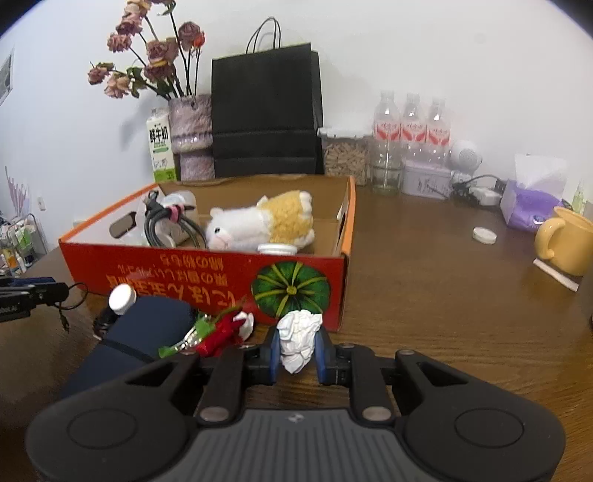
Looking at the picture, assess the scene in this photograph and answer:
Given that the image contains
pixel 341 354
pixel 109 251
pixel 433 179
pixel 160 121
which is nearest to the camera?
pixel 341 354

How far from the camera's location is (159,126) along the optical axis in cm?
62.1

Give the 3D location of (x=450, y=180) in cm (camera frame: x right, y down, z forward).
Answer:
(33.2, -18.7, 50.8)

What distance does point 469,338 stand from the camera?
0.652ft

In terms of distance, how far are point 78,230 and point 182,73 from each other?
0.521 metres

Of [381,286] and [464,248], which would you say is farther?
[464,248]

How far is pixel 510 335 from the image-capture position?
0.634 feet

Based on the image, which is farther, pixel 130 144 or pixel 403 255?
pixel 130 144

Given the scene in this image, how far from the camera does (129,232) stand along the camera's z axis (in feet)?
1.142

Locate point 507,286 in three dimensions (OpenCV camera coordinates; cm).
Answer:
(24.8, 2.3, 25.4)

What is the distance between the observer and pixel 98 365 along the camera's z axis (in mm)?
151

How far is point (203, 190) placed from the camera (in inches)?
16.47

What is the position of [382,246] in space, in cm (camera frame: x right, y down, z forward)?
(10.9, -2.8, 34.2)

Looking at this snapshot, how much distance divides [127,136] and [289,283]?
3.109 feet

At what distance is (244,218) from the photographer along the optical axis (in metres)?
0.281

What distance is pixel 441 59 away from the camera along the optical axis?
455mm

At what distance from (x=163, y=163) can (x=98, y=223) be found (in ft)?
1.502

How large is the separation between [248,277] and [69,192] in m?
1.374

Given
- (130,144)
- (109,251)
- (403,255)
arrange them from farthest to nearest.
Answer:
(130,144)
(403,255)
(109,251)

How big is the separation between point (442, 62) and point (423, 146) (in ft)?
0.795

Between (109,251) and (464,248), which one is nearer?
(109,251)

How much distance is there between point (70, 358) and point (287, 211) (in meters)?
0.267

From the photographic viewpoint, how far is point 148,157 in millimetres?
783
